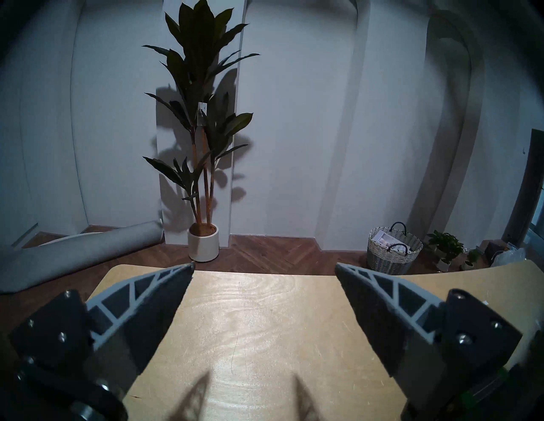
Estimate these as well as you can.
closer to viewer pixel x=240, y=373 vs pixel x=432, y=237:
pixel x=240, y=373
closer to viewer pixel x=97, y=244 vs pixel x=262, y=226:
pixel x=97, y=244
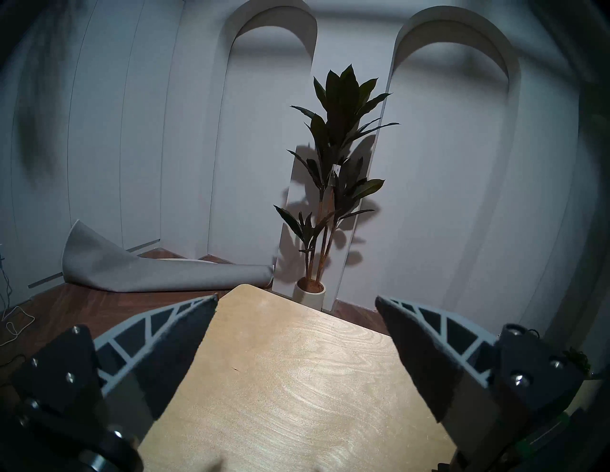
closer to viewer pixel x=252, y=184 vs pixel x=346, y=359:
pixel x=346, y=359
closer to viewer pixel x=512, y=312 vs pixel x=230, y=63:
pixel x=512, y=312
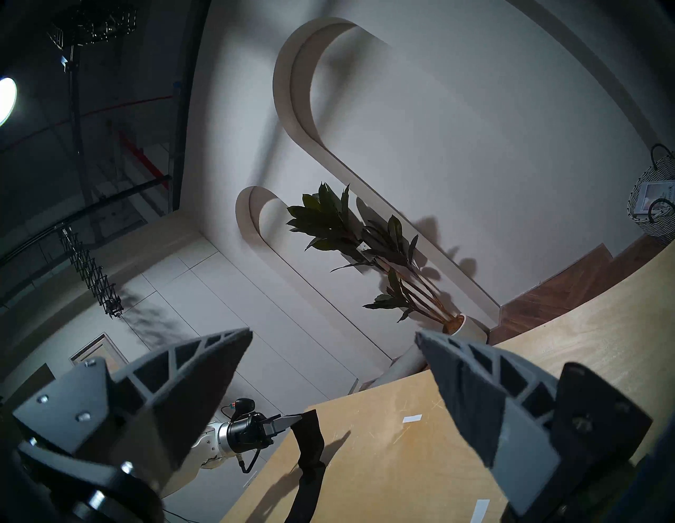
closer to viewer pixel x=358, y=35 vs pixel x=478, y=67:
pixel x=478, y=67
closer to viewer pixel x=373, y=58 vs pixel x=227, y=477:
pixel x=373, y=58
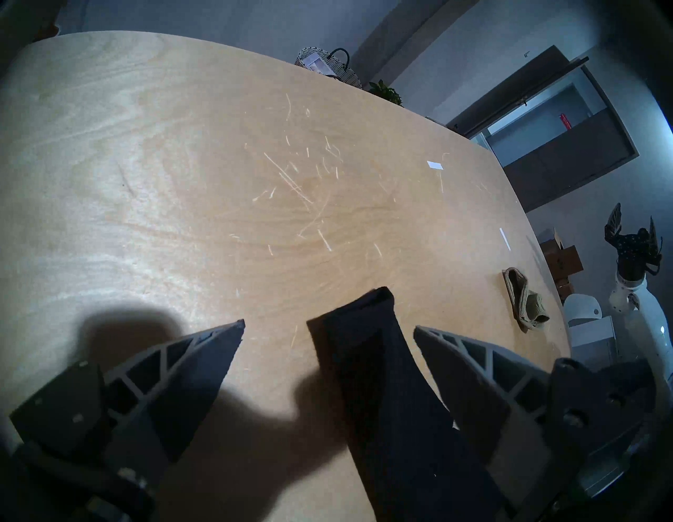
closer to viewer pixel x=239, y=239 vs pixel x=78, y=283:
pixel x=78, y=283
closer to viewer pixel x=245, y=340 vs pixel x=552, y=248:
pixel x=245, y=340
